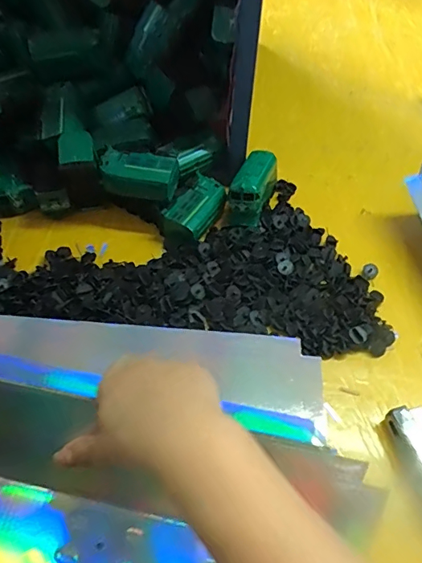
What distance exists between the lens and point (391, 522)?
0.396 meters

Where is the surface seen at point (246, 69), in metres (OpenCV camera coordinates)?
(0.040, -0.241, 0.538)

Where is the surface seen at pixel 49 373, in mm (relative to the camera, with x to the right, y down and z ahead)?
(-150, 86, 439)

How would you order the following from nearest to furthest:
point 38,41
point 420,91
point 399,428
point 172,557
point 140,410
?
point 140,410, point 172,557, point 399,428, point 38,41, point 420,91

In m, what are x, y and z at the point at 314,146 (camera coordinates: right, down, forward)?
(0.159, -0.206, 0.721)

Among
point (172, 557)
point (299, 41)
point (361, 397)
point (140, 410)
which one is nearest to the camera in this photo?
point (140, 410)

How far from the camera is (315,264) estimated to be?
56.3 centimetres

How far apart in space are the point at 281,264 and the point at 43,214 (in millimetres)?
309

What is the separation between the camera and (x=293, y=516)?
0.234m

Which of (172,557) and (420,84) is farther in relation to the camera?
(420,84)

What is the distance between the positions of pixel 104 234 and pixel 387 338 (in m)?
0.363

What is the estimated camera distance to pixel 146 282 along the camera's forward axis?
0.522 m

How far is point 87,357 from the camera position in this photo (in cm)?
49.7

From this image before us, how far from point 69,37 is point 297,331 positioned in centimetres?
46.5

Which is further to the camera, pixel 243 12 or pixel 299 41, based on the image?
pixel 299 41

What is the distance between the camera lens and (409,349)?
501 mm

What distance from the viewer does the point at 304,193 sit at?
0.642m

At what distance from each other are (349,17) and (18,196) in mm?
794

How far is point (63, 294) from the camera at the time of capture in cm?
51.3

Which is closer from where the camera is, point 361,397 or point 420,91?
point 361,397

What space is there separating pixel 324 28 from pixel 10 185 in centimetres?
72.0

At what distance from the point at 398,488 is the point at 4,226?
524 millimetres

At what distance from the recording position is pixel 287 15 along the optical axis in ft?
3.205
